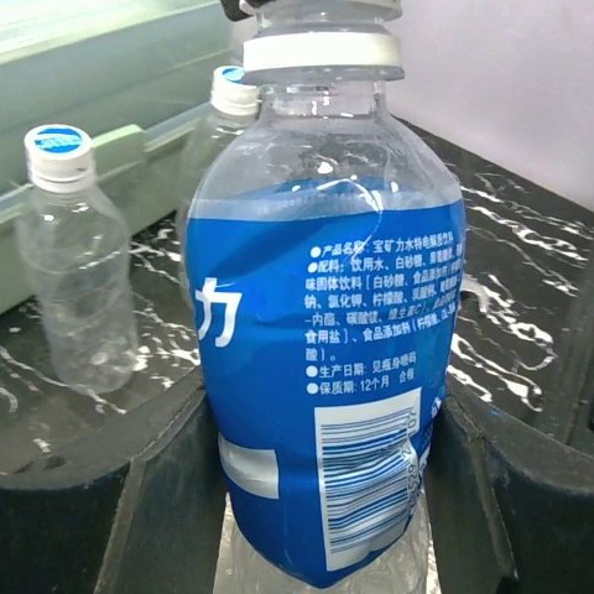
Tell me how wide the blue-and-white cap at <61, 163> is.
About 1.2 inches.
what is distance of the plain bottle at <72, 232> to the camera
Approximately 11.5 inches.
